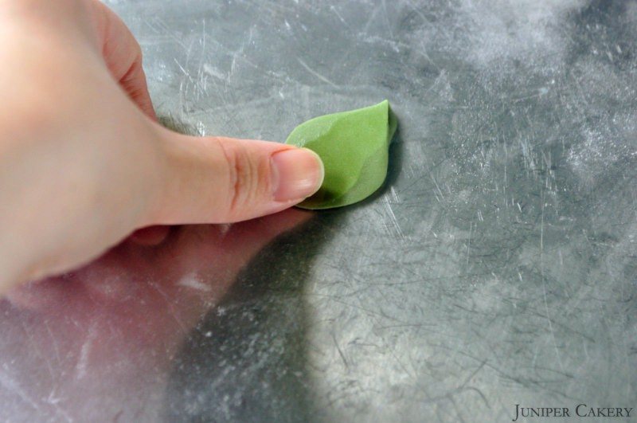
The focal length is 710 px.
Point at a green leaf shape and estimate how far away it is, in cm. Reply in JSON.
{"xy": [348, 153], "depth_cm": 20.2}
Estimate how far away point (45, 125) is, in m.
0.13
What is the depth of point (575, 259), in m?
0.19
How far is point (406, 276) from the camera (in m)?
0.19
